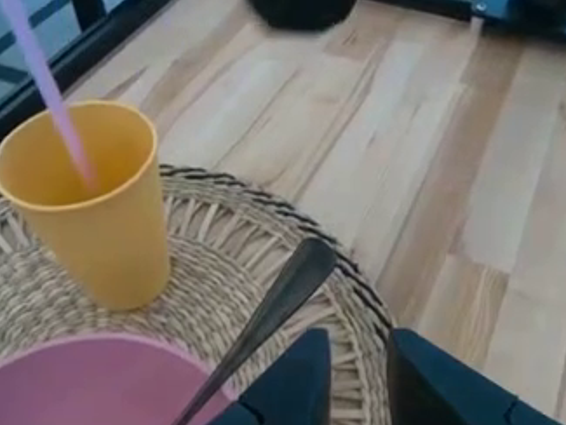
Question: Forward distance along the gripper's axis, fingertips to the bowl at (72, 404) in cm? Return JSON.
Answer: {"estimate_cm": 13.8}

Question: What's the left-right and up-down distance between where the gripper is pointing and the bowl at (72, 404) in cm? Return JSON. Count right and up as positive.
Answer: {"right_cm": -12.8, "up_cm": -10.6}

